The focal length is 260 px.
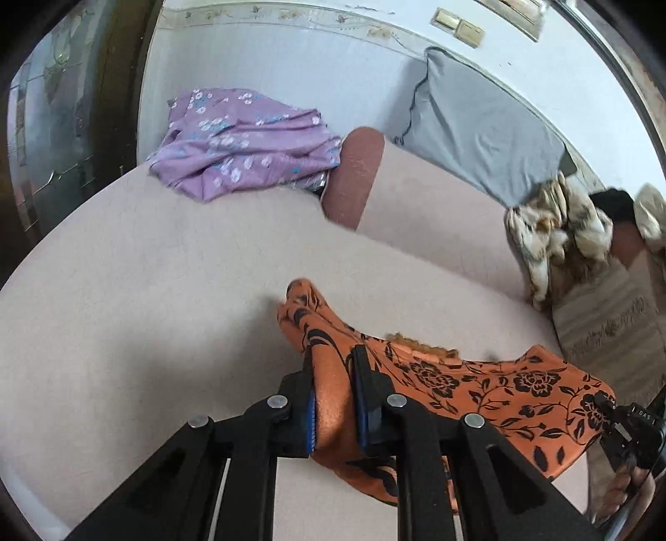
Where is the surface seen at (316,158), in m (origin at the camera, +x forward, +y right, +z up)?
(0.568, -0.036, 0.307)

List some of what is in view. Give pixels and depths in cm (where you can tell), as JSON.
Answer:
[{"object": "crumpled cream floral blanket", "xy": [554, 233]}, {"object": "beige quilted couch seat", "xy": [146, 312], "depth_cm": 26.9}, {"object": "purple flowered garment", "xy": [242, 142], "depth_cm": 47.8}, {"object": "grey pillow", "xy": [479, 133], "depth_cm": 55.9}]

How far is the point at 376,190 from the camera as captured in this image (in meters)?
0.567

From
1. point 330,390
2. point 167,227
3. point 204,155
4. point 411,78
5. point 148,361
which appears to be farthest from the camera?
point 411,78

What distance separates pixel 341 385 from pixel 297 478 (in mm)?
193

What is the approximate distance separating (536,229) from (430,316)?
0.515 metres

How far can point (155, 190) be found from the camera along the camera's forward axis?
44.0 cm

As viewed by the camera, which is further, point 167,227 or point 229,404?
point 167,227

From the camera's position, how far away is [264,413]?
0.071 m

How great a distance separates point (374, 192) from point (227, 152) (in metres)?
0.349

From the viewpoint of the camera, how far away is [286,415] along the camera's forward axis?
2.90 inches

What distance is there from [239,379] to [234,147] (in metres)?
0.471

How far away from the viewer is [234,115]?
0.525m

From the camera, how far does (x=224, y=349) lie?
0.281 m

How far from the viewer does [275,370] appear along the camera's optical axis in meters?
0.286

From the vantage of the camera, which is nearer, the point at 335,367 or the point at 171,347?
the point at 335,367

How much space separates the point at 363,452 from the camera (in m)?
0.065

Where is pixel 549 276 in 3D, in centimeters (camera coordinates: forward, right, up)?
(61.4, 71.5, 2.9)
